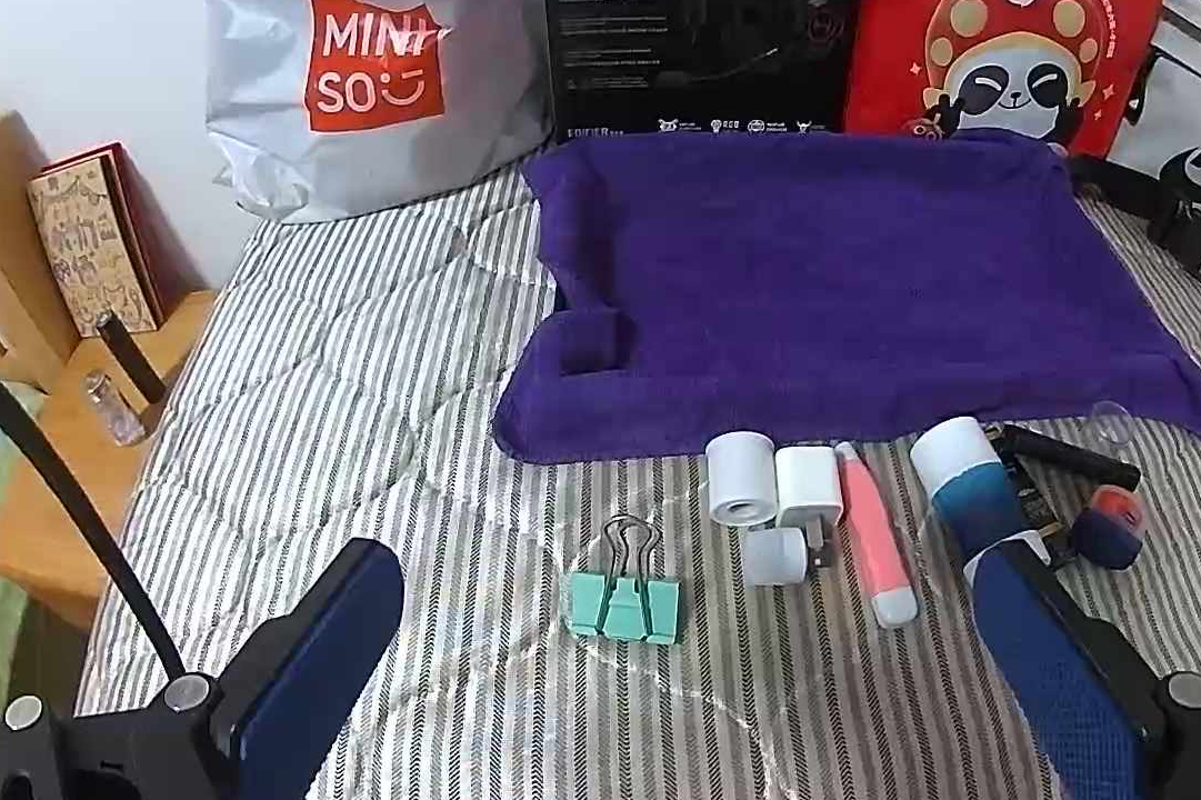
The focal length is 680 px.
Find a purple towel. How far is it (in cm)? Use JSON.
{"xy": [790, 287], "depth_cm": 37.8}
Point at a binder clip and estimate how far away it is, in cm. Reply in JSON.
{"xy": [623, 603], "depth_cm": 24.6}
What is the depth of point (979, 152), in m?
0.433
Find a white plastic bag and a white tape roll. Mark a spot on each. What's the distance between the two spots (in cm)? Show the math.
White plastic bag: pixel (370, 57), depth ≈ 32.9 cm
White tape roll: pixel (741, 458), depth ≈ 27.8 cm
Gap across the image ≈ 29.1 cm
Depth gap = 32.9 - 27.8 = 5.1 cm
Total distance = √(gap across the image² + depth gap²) = √(29.1² + 5.1²) = 29.5 cm
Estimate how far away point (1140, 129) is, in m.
0.443
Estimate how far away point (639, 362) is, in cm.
33.8
